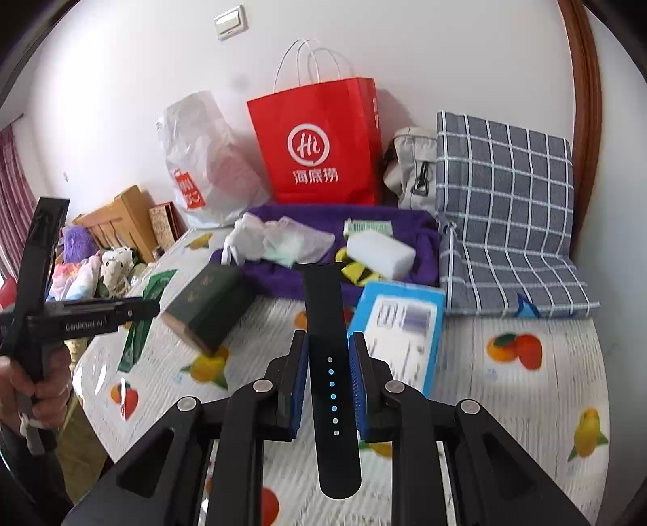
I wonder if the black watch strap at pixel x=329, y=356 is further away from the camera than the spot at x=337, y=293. no
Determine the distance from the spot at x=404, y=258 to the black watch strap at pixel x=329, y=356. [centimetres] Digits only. 20.9
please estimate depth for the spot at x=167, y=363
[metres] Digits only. 0.296
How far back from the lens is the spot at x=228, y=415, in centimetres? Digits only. 6.2
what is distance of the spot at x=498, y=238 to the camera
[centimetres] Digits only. 32.6
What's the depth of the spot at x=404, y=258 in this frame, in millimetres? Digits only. 295
